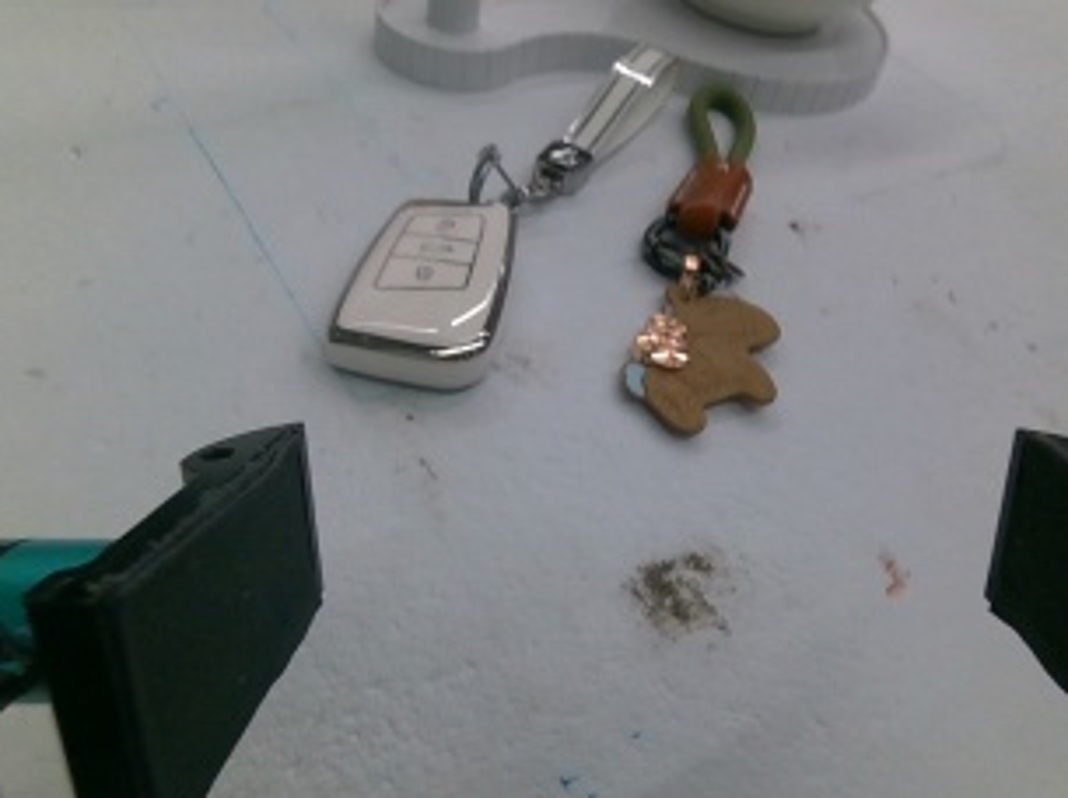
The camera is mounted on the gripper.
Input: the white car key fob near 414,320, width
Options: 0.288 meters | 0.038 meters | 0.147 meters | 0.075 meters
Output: 0.038 meters
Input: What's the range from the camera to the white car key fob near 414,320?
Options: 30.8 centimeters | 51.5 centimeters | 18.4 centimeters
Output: 18.4 centimeters
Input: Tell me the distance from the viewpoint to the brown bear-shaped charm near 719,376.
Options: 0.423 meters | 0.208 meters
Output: 0.208 meters
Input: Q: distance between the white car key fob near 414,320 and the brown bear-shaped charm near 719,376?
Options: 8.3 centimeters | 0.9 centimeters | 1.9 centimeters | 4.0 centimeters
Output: 8.3 centimeters
